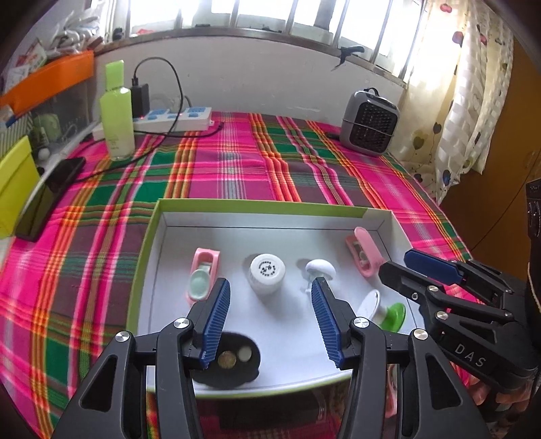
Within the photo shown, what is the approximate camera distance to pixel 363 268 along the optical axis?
0.187m

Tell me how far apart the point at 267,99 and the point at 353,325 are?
0.567 m

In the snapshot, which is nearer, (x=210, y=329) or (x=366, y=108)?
(x=210, y=329)

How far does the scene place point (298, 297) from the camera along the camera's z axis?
0.163 meters

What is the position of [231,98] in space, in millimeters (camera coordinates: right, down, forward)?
(-101, -342, 461)

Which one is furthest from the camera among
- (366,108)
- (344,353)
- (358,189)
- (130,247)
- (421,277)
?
(366,108)

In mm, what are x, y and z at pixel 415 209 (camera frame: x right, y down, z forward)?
(249, -35, 296)

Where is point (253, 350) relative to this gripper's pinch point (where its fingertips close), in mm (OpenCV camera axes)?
(-10, 40, -17)

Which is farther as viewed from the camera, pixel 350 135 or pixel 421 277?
pixel 350 135

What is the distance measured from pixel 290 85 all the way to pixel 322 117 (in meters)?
0.140

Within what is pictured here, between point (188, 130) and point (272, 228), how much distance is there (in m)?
0.264

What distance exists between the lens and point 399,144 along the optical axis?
22.90 inches

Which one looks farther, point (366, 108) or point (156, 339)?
point (366, 108)

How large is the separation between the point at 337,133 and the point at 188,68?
40.8 cm

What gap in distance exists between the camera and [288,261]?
184 millimetres

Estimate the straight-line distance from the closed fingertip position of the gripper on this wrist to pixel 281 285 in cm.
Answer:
3.9

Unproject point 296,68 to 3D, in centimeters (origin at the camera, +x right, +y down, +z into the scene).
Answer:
(6.9, -42.6, 42.5)

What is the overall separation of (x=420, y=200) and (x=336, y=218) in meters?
0.258

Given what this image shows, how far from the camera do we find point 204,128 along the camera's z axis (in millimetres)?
333

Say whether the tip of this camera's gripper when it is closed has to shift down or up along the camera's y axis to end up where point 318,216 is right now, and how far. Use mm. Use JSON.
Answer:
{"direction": "up", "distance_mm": 47}

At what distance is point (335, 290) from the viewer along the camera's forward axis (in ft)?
0.564

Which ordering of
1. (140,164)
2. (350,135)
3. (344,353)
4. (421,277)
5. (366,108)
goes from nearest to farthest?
(344,353) → (421,277) → (140,164) → (366,108) → (350,135)

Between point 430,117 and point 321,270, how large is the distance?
27.15 inches

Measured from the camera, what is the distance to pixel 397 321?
0.382ft

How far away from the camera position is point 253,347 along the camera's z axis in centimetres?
11.4

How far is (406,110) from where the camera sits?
1.668 feet

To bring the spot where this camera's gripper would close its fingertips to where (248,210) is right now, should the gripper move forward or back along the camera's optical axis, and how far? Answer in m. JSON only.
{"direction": "forward", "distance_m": 0.052}
